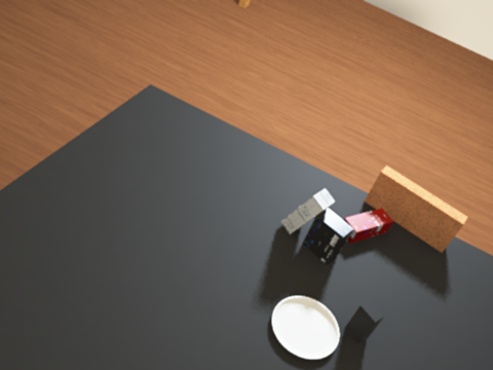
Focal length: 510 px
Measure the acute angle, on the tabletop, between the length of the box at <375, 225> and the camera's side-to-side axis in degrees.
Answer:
Around 29 degrees
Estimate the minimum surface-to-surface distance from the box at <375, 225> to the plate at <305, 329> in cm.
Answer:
Around 21.4 cm
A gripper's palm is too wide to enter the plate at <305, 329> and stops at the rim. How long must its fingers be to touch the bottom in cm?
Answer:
Around 0.8 cm
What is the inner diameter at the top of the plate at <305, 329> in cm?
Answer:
Around 13.0 cm
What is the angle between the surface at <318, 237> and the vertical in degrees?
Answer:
Around 0 degrees
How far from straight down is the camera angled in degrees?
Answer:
Around 49 degrees
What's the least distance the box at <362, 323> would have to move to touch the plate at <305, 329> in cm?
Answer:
Around 2.0 cm
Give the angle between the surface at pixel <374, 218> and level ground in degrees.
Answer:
Around 0 degrees
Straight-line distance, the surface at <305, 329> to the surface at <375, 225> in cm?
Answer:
Around 34.3 cm
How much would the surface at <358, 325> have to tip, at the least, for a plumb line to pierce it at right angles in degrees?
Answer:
Around 90 degrees
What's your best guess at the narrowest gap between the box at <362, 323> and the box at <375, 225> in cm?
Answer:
Around 22.0 cm
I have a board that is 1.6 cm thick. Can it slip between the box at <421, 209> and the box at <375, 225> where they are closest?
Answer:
Yes
